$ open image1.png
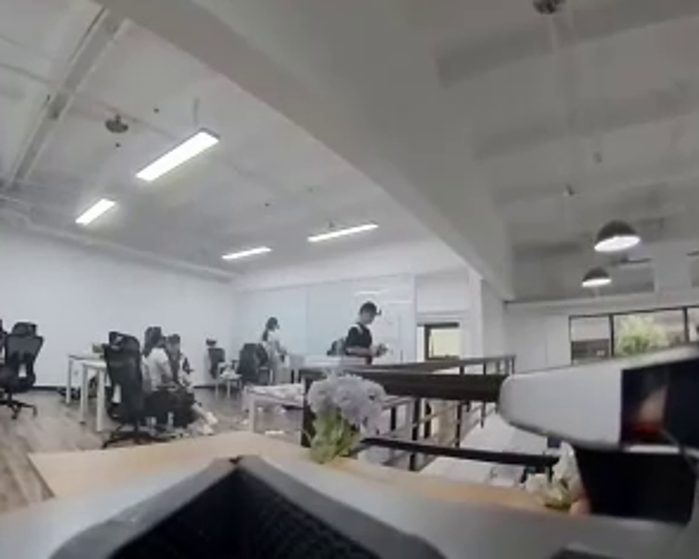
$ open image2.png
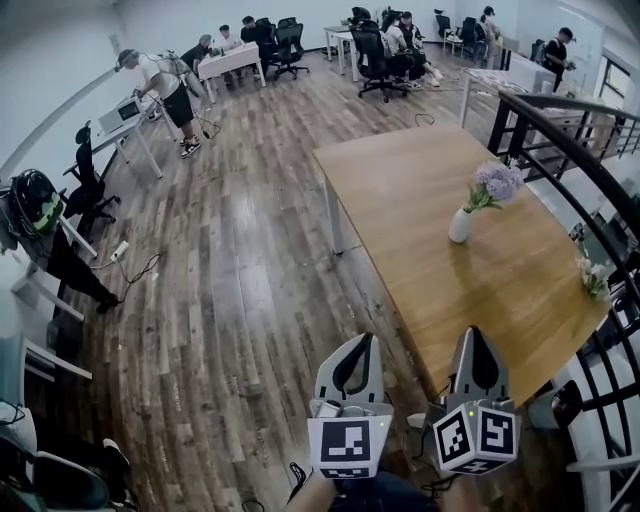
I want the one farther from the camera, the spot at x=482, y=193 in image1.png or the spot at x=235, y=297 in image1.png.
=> the spot at x=235, y=297 in image1.png
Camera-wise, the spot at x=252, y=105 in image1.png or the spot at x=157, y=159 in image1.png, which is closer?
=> the spot at x=157, y=159 in image1.png
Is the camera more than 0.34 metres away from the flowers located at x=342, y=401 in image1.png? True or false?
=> true
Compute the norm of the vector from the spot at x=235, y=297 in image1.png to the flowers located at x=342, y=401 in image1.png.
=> 5.35 metres
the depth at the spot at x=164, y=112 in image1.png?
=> 3.09 metres
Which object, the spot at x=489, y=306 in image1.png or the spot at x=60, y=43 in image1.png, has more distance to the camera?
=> the spot at x=489, y=306 in image1.png
